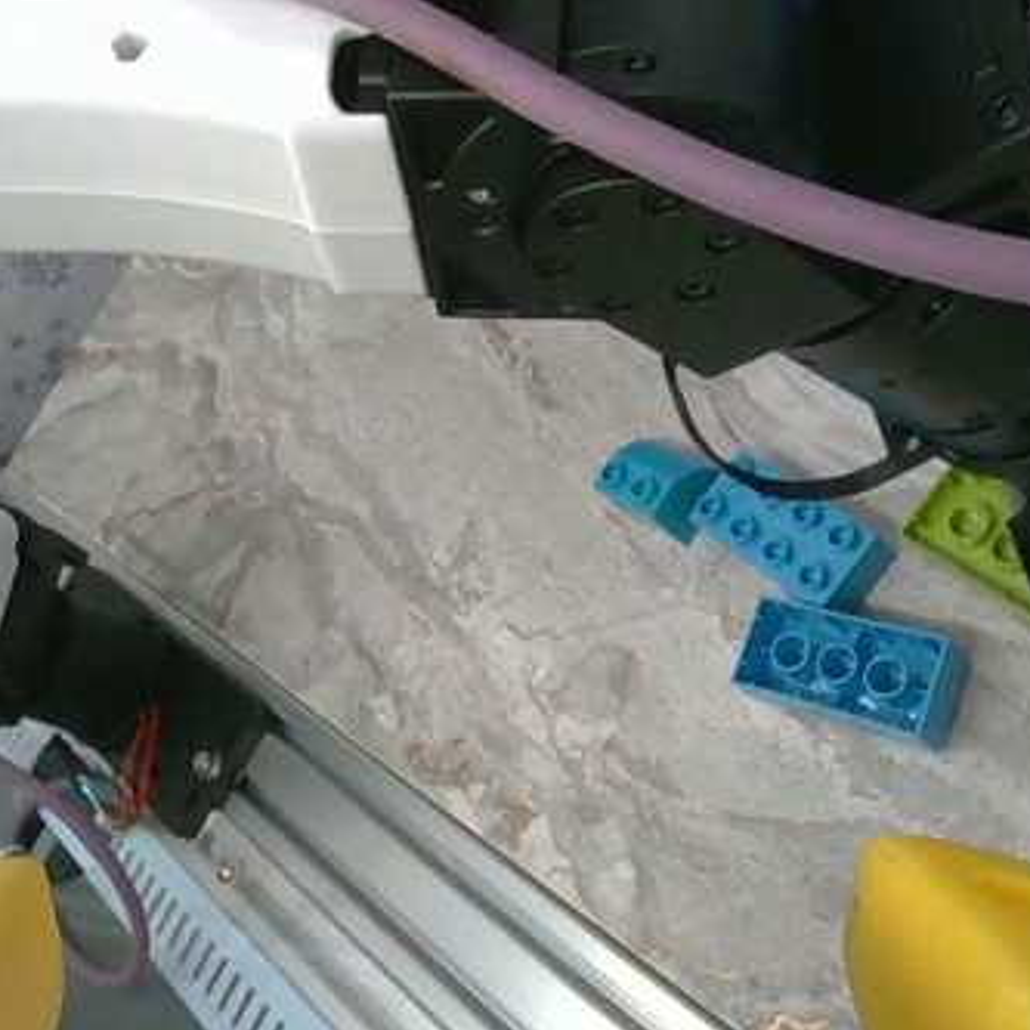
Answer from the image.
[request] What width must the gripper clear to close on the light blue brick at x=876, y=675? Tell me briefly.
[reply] Measured across, the light blue brick at x=876, y=675 comes to 0.032 m.
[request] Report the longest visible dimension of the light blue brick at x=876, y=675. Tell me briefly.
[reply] The actual length of the light blue brick at x=876, y=675 is close to 0.066 m.
